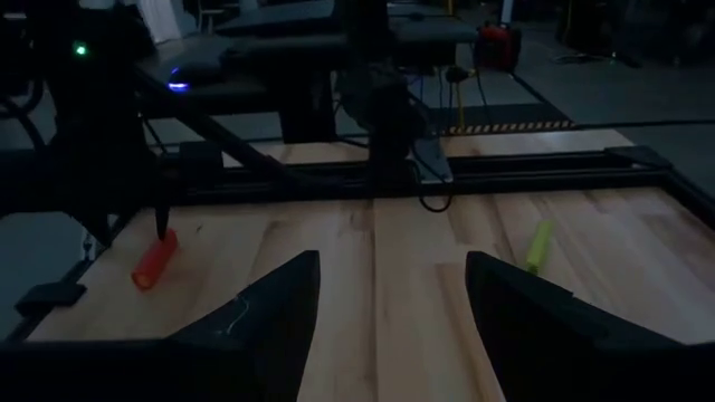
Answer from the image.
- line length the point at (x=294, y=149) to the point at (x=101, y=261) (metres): 0.324
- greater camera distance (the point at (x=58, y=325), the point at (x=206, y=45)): point at (x=206, y=45)
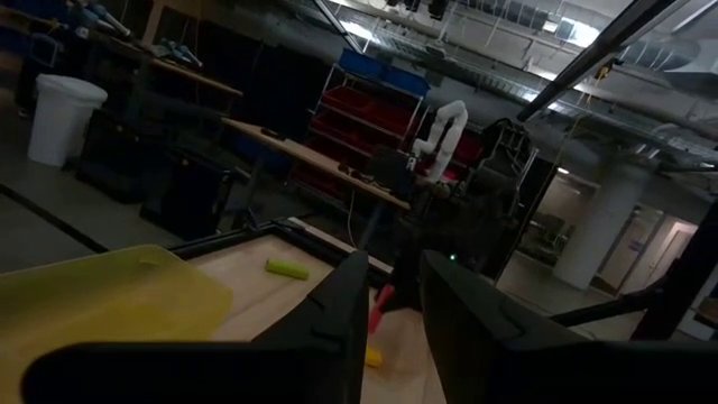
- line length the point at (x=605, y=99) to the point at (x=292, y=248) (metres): 3.798
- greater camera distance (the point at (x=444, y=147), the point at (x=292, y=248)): point at (x=444, y=147)
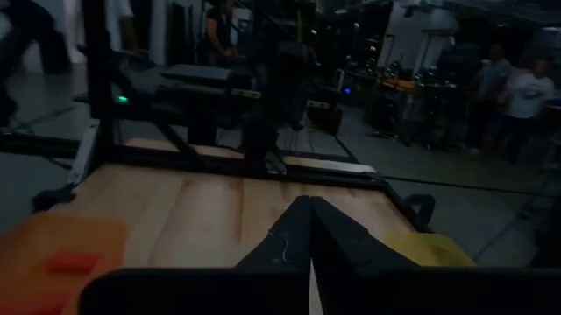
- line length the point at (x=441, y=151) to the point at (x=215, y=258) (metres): 4.787
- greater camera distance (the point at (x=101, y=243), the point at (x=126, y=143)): point at (x=126, y=143)
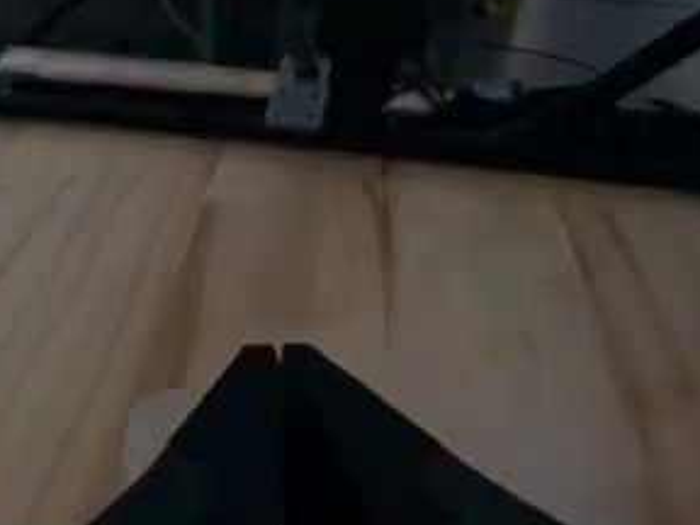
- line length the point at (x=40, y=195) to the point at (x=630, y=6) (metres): 3.929
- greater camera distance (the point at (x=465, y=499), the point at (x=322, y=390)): point at (x=322, y=390)
